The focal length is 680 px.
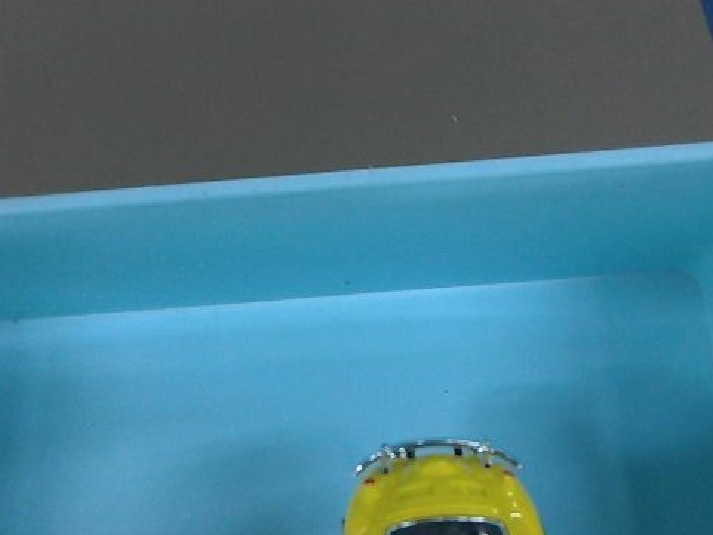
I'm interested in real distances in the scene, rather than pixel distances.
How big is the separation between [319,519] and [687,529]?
131 mm

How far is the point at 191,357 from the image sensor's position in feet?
0.868

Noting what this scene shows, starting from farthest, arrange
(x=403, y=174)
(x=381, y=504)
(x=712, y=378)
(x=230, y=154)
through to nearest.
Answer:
(x=230, y=154) → (x=712, y=378) → (x=403, y=174) → (x=381, y=504)

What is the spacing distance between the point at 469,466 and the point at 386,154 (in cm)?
15.7

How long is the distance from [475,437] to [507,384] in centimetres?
2.3

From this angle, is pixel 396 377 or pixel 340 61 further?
pixel 340 61

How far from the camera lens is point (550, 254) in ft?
0.769

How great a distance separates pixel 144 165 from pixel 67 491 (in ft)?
0.426

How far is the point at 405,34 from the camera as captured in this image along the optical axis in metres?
0.294

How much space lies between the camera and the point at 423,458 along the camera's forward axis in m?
0.155

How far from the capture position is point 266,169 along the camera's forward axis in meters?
0.284

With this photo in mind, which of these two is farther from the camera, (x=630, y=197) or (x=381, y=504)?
(x=630, y=197)

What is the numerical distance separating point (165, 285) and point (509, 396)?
13.0cm

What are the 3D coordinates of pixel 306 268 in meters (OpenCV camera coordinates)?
(-0.017, 0.000, 0.234)

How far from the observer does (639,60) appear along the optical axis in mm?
282

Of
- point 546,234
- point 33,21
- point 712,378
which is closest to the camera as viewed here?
point 546,234

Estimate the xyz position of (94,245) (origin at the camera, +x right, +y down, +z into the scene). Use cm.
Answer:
(-7.6, -0.7, 20.2)

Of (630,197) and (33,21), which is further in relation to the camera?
(33,21)

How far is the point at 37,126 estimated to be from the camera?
298 mm

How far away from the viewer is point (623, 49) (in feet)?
0.929

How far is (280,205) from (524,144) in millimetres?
134

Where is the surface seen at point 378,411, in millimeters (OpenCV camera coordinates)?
(8, 53, 254)

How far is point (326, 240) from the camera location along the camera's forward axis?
20.9cm
